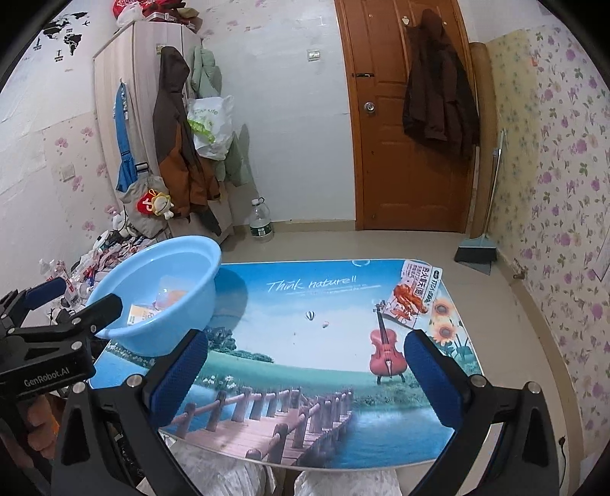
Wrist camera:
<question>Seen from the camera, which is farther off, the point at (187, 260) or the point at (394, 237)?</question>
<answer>The point at (394, 237).</answer>
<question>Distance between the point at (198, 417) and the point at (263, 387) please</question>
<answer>About 8.9 cm.</answer>
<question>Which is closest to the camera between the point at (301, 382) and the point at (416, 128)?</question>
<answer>The point at (301, 382).</answer>
